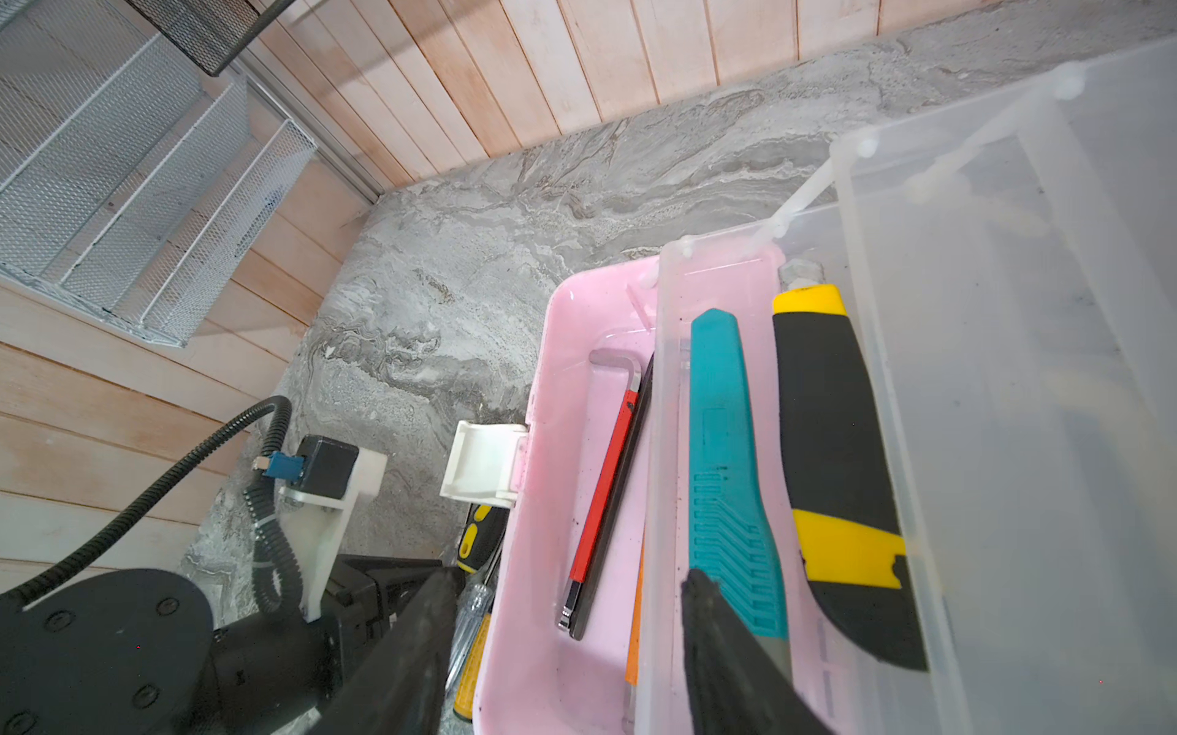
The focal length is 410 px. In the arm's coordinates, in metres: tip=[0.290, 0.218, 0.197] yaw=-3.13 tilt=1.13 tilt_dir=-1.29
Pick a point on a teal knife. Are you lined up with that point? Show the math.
Teal knife: at (724, 476)
Spot straight below the gripper: (671, 617)
Offset right in the picture ≈ 0.031 m
Offset up in the picture ≈ 0.048 m
Picture right, in the arm's axes = (cos(yaw), sin(yaw)) = (cos(-3.13), sin(-3.13)) = (-1.000, -0.012)
Picture up, in the arm's axes = (-sin(yaw), cos(yaw)) = (0.012, -1.000)
Move = offset right × picture right + offset up × picture up = 0.031 × (-1.000, -0.012) + 0.048 × (0.012, -1.000) = (-0.030, -0.048) m
Goal = tip + move = (0.290, 0.218) + (-0.030, -0.048) = (0.260, 0.170) m
Distance to move = √((-0.030)² + (-0.048)²) = 0.057 m
Lined up (within 0.02 m)? 0.057 ≥ 0.02, so no
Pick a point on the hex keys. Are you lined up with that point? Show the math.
Hex keys: at (605, 485)
Spot straight below the gripper: (671, 617)
Offset right in the picture ≈ -0.057 m
Offset up in the picture ≈ 0.080 m
Picture right, in the arm's axes = (cos(yaw), sin(yaw)) = (cos(-3.13), sin(-3.13)) = (-1.000, -0.012)
Picture up, in the arm's axes = (-sin(yaw), cos(yaw)) = (0.012, -1.000)
Move = offset right × picture right + offset up × picture up = -0.057 × (-1.000, -0.012) + 0.080 × (0.012, -1.000) = (0.058, -0.079) m
Goal = tip + move = (0.290, 0.218) + (0.058, -0.079) = (0.348, 0.139) m
Distance to move = √(0.058² + (-0.079)²) = 0.098 m
Lined up (within 0.02 m)? 0.098 ≥ 0.02, so no
